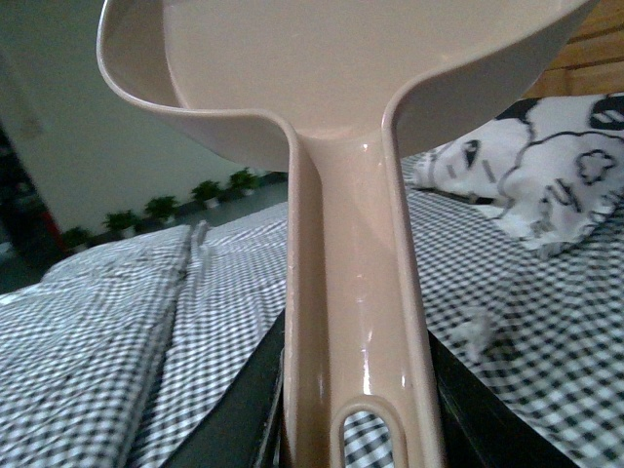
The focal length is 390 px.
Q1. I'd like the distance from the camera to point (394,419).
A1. About 2.9 in

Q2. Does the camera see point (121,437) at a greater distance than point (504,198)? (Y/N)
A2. N

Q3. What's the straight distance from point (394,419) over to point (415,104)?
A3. About 3.4 in

